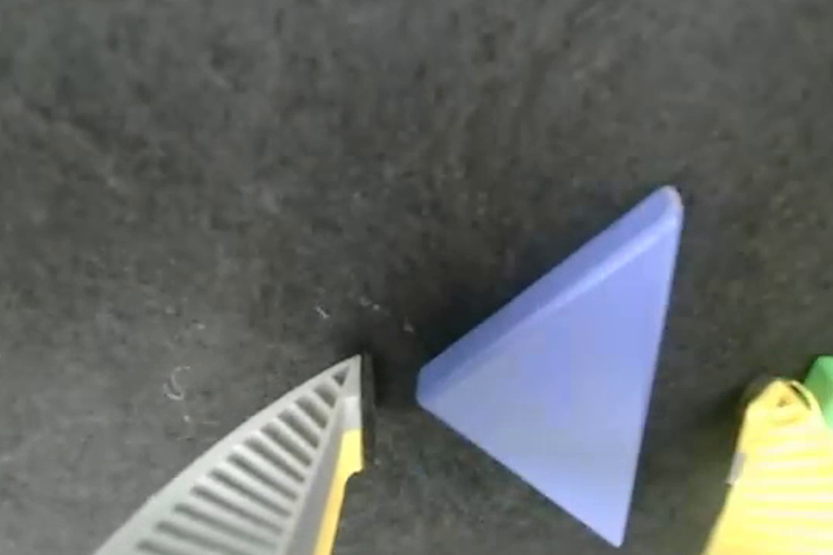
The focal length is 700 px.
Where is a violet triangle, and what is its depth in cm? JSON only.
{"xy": [561, 343], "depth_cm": 10.2}
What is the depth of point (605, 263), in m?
0.093
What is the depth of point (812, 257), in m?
0.091
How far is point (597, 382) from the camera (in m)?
0.107
